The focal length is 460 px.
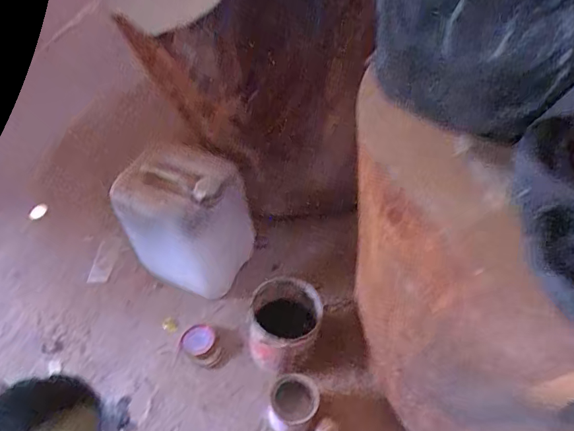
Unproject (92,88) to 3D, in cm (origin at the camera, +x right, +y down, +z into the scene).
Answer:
(-78.1, -50.6, 182.6)

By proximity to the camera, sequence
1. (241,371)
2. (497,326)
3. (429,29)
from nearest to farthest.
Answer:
(429,29) < (497,326) < (241,371)

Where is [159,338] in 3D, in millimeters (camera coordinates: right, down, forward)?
(-347, 335, 1241)

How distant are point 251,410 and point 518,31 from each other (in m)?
0.976

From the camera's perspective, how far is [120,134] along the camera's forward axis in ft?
5.692

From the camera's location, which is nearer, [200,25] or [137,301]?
[200,25]

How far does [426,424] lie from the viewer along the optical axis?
0.948m

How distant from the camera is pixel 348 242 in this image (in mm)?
1276

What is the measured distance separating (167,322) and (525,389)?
0.935 metres

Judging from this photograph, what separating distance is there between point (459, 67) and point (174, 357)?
0.976 meters

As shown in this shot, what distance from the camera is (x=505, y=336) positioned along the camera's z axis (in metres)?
0.573

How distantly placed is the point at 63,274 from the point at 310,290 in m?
0.783

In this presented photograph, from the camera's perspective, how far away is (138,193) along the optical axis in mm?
1114

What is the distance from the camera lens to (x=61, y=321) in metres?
1.248

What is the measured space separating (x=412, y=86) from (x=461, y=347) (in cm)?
41.0

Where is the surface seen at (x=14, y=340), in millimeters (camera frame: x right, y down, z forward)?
(-755, 344, 1261)

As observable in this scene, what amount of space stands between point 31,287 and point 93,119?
2.404 ft

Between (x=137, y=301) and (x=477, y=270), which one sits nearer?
(x=477, y=270)

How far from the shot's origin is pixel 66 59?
186.2 centimetres

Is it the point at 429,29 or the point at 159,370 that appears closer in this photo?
the point at 429,29

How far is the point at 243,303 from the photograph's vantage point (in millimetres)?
1282

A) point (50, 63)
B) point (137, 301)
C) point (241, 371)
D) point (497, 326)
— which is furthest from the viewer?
point (50, 63)

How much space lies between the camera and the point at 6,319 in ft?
4.208
